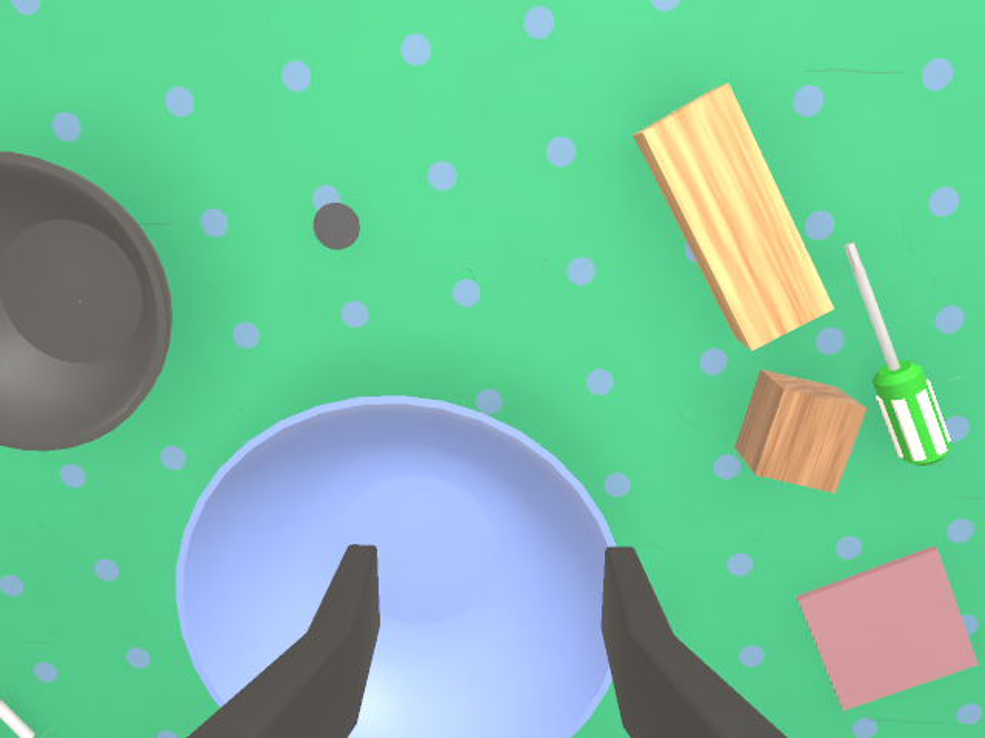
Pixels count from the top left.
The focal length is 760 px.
[request] What about the screwdriver at pixel (902, 389), within 40 centimetres of the jaw tips?
[a] No
[b] Yes
[reply] [b] Yes
[request] What about the block at pixel (799, 431), within 40 centimetres of the jaw tips?
[a] Yes
[b] No
[reply] [a] Yes
[request] What about the bowl at pixel (445, 563), within 10 centimetres of the jaw tips?
[a] No
[b] Yes
[reply] [a] No
[request] What about the block at pixel (734, 219), within 7 centimetres of the jaw tips?
[a] No
[b] Yes
[reply] [a] No
[request] What about the coin, within 33 centimetres of the jaw tips?
[a] No
[b] Yes
[reply] [b] Yes
[request] What about the tile at pixel (888, 629), within 50 centimetres of the jaw tips?
[a] Yes
[b] No
[reply] [a] Yes
[request] Across and up/down, how far is the bowl at pixel (73, 308) from where the TCP is pointing?
[a] right: 18.0 centimetres, up: 2.5 centimetres
[b] right: 18.0 centimetres, down: 2.5 centimetres
[c] left: 18.0 centimetres, down: 2.5 centimetres
[d] left: 18.0 centimetres, up: 2.5 centimetres
[reply] [d] left: 18.0 centimetres, up: 2.5 centimetres
[request] Tell me which way, left or right, the TCP should go for the spot at (223, 206).
[a] left
[b] right
[reply] [a] left
